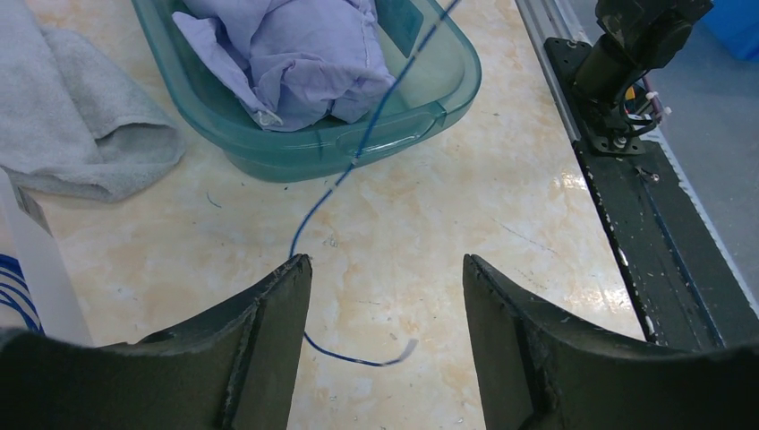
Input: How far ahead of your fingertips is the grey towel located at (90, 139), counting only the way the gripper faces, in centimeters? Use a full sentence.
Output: The approach depth from the fingertips to the grey towel located at (90, 139) is about 14.8 cm.
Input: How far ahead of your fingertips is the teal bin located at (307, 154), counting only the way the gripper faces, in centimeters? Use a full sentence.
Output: The approach depth from the fingertips to the teal bin located at (307, 154) is about 11.1 cm.
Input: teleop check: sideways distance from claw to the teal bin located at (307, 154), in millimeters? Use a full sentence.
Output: The lateral shift required before the jaws line up with the teal bin located at (307, 154) is 51 mm left.
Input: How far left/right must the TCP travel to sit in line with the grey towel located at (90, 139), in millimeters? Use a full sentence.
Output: Laterally, the grey towel located at (90, 139) lies away from the gripper tips by 223 mm left.
